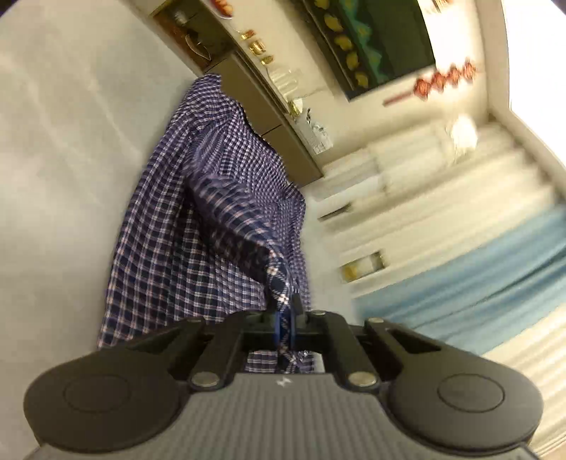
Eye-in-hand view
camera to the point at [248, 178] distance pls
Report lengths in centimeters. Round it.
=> 41
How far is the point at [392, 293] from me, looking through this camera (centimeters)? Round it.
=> 173
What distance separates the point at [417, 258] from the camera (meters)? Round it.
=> 1.71
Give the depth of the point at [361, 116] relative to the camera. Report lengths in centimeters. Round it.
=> 187
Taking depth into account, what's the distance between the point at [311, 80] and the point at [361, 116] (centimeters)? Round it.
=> 51
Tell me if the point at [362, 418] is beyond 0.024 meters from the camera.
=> yes
